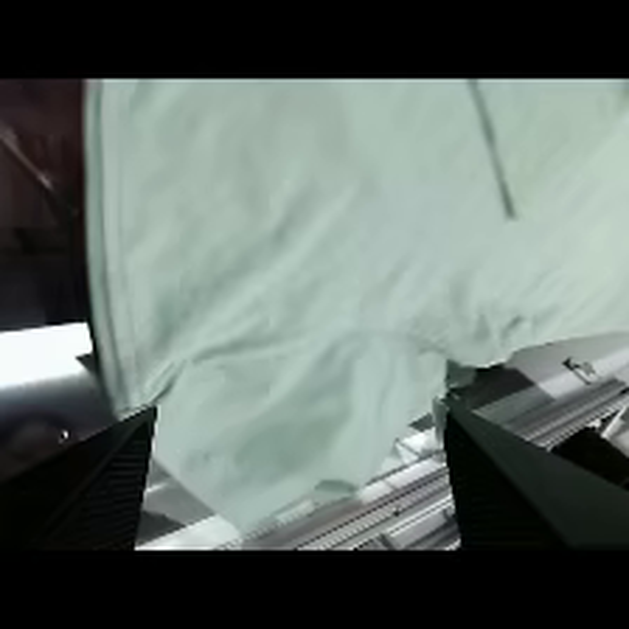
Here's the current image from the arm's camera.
(1) Relative to the camera, is the spot at pixel x=321, y=383 farther off than the spot at pixel x=167, y=290?
Solution: Yes.
(2) Does the gap between the lens and the spot at pixel x=197, y=394 exceed 200 mm?
Solution: Yes.
(3) Work out how far the spot at pixel x=251, y=366 is from the spot at pixel x=299, y=481. Tell me briefly.
Solution: Somewhere around 116 mm.
(4) how far away is the spot at pixel x=543, y=315 from the camera in this shot
Tell me briefly.
Solution: 546 mm or so.
(5) Give the depth of the spot at pixel x=251, y=366 relative to the camera. Answer in a sentence.
Solution: The camera is 342 mm from the spot at pixel x=251, y=366.
(6) Can you tell how far the spot at pixel x=192, y=481 is from the camera? Answer in a sentence.
Solution: That's 356 mm.
